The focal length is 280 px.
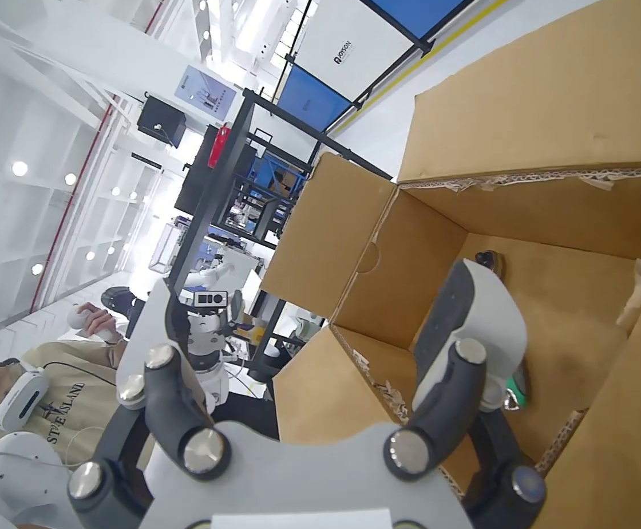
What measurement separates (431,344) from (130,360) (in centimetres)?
9.2

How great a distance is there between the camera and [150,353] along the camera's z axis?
7.9 centimetres

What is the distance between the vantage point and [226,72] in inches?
181.14

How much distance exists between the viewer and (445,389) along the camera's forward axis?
0.071 m

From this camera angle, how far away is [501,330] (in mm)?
79

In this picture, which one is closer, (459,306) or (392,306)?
(459,306)

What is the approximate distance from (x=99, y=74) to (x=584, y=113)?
4.470 m

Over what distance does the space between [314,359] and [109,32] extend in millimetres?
4443

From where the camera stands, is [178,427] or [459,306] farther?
[459,306]

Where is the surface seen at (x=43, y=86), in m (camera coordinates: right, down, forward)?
(-3.621, -2.290, 3.214)

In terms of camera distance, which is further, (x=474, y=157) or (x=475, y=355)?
(x=474, y=157)

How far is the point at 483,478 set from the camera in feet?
0.235

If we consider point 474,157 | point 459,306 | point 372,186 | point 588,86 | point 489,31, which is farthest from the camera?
point 489,31

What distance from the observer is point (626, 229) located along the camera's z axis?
0.201 meters

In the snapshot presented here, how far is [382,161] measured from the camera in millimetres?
2316

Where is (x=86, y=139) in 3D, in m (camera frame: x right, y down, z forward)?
(-3.837, -2.016, 4.270)

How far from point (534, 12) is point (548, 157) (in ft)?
6.108

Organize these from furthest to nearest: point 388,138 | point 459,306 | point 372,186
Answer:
point 388,138 → point 372,186 → point 459,306

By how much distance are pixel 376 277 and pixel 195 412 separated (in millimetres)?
377

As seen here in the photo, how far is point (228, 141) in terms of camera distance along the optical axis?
794 millimetres

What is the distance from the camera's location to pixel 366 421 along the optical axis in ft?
0.856

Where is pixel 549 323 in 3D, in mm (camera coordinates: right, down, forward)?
(251, 66, 295)
